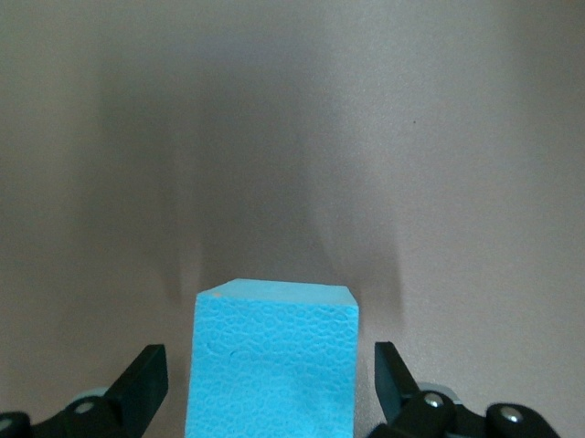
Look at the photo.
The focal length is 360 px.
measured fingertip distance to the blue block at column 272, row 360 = 43 mm
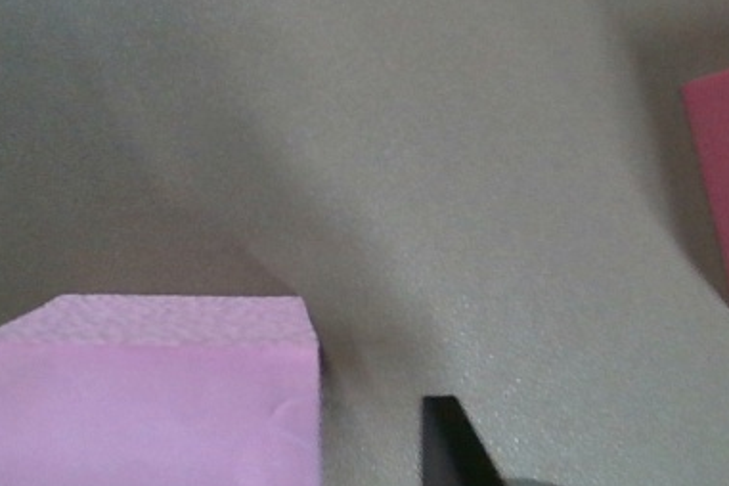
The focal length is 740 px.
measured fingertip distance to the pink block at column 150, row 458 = 45 mm
